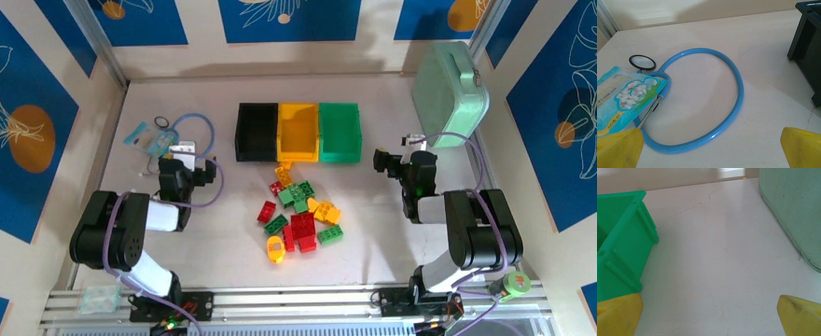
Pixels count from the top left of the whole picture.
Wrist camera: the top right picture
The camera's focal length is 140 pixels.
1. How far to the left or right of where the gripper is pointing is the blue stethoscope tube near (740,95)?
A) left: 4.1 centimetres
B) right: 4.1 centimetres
B
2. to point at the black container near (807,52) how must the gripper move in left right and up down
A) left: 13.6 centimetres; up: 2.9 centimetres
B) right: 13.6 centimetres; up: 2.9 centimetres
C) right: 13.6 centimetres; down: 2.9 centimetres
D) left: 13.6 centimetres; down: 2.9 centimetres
B
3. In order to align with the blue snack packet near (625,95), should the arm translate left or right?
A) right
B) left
B
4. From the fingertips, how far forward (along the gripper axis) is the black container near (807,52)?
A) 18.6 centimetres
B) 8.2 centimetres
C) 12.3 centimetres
C
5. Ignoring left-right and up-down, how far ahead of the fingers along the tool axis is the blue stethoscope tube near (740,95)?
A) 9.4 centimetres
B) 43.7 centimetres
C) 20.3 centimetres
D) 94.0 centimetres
A
